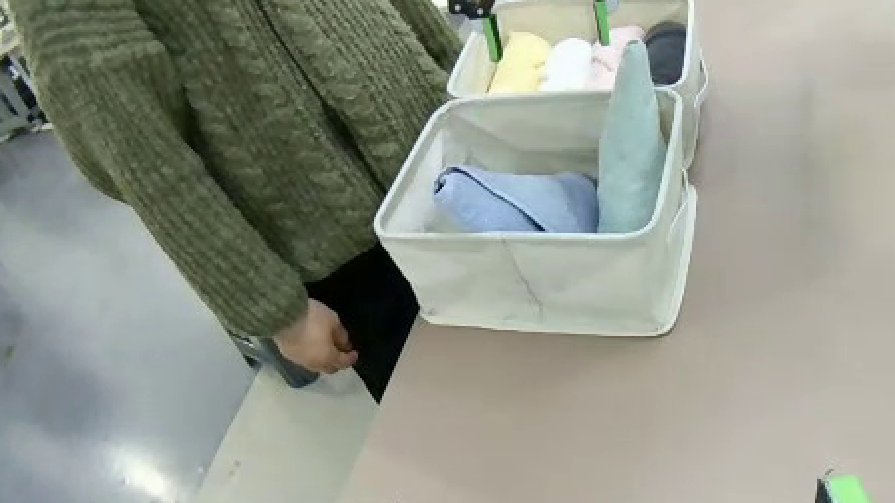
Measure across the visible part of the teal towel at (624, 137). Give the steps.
Real size ~ 5.8 cm
Opposite edges: (602, 136), (661, 139)
Apparent size = sqrt((661 - 602)**2 + (139 - 136)**2) = 59 px
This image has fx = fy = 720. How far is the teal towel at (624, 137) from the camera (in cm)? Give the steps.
Depth = focal length * real size / apparent size = 720 * 5.8 / 59 = 70.8 cm
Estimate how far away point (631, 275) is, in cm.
63.6
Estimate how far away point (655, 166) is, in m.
0.69
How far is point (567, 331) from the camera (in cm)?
72.5
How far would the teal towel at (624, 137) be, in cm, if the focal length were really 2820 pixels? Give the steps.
Depth = focal length * real size / apparent size = 2820 * 5.8 / 59 = 277.2 cm
